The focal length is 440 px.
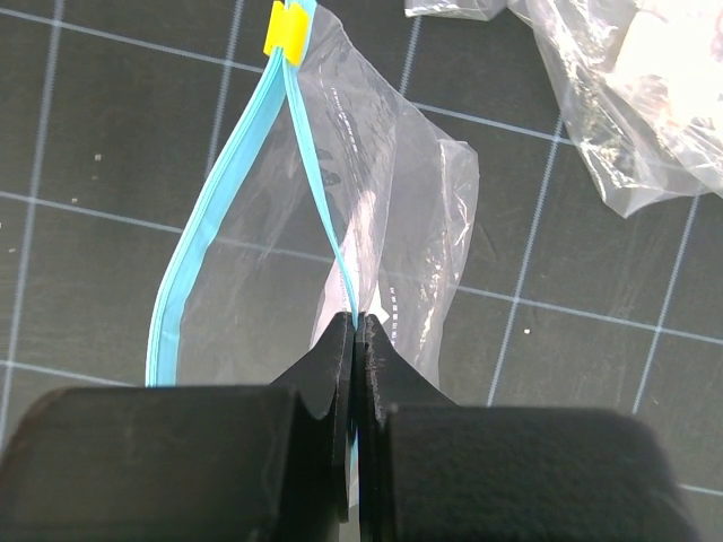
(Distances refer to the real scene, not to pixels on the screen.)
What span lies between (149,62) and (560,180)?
269 millimetres

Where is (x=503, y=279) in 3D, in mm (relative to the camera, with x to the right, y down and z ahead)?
(93, 6, 293)

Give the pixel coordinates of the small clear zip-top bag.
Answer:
[394, 226]

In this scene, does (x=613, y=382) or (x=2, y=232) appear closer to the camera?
(x=2, y=232)

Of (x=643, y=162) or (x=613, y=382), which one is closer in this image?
(x=643, y=162)

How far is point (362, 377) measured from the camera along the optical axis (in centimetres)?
9.1

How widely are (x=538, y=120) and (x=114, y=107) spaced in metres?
0.27

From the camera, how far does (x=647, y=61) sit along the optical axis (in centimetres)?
25.0

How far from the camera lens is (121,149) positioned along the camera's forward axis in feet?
0.90

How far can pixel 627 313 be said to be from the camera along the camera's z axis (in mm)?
300

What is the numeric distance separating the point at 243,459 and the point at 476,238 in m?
0.27

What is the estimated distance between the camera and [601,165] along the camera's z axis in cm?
28.2

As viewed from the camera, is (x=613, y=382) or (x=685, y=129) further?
(x=613, y=382)

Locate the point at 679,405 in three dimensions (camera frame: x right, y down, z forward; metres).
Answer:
(0.224, 0.096, 0.310)

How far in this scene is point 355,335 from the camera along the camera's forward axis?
0.386 ft

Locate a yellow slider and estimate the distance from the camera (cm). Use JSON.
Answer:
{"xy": [287, 32], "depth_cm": 12.1}

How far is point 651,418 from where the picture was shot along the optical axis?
0.31 metres

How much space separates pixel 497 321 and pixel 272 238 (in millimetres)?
158

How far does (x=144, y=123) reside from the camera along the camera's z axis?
0.27 m
